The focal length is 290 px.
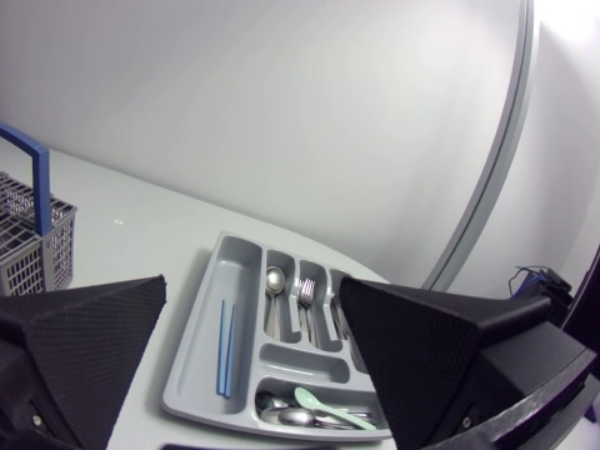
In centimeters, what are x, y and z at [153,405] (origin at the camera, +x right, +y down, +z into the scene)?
(-14.2, 19.2, 22.2)

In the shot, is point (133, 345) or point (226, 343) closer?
point (133, 345)

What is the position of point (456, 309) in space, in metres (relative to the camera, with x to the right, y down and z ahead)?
(0.036, 0.019, 0.055)

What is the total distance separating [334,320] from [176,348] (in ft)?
0.919

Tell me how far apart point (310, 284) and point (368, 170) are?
412 millimetres

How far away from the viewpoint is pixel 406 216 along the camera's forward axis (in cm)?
88.0

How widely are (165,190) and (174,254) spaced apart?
1.027ft

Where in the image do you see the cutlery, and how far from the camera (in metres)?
[299,406], 0.280 metres

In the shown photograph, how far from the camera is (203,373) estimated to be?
0.291 meters

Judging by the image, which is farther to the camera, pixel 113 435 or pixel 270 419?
pixel 270 419

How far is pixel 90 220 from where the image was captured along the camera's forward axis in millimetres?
440

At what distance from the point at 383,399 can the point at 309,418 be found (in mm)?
254

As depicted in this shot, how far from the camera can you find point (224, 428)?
238 mm

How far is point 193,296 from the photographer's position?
0.408 meters

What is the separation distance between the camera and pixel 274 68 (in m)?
0.658

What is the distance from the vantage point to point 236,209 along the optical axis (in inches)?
31.59

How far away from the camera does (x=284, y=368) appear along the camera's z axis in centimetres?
34.0

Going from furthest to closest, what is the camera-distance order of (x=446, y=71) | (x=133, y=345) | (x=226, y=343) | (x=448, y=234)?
(x=448, y=234)
(x=446, y=71)
(x=226, y=343)
(x=133, y=345)
